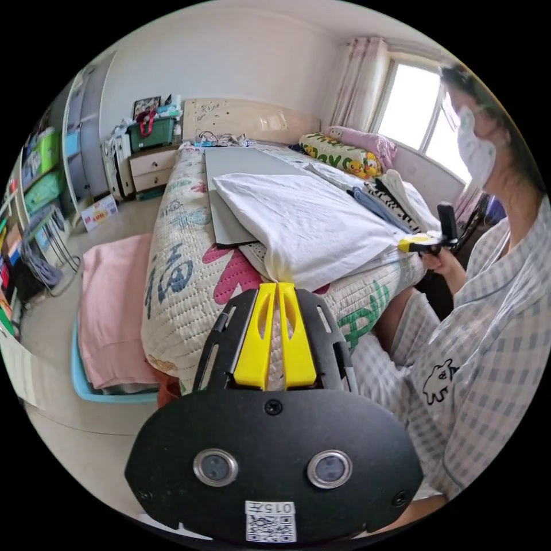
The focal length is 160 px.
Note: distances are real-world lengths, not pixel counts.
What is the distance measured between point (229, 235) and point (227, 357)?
0.23 m

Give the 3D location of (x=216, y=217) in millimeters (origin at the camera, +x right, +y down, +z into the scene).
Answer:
(-120, -127, 292)

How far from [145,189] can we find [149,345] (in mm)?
2111

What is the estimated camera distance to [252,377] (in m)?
0.06

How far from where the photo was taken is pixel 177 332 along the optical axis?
0.576 ft

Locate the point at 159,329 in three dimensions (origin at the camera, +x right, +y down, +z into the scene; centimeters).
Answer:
(-15.9, 6.5, 17.9)

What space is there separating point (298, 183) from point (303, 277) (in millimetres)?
365

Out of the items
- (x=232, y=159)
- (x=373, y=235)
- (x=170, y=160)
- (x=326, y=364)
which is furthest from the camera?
(x=170, y=160)

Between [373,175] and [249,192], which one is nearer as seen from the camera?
[249,192]

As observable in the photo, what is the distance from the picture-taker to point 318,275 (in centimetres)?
23.4

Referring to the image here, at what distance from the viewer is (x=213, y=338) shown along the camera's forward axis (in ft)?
0.25

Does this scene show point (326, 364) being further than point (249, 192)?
No

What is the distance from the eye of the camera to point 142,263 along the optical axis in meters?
0.36

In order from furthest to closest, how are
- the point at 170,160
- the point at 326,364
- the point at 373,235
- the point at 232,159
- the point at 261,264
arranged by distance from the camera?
the point at 170,160 > the point at 232,159 > the point at 373,235 > the point at 261,264 > the point at 326,364

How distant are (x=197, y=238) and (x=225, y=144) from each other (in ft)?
6.40

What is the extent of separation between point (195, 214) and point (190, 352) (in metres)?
0.30

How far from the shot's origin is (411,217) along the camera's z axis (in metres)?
0.50

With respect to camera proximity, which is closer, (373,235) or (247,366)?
(247,366)

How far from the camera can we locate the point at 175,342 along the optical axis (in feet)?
0.57

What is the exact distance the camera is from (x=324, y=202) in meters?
0.36

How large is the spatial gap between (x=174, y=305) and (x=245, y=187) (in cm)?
31.1

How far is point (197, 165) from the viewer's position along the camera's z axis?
27.93 inches

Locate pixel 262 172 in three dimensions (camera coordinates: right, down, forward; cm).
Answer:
(-6.2, -47.5, 61.1)
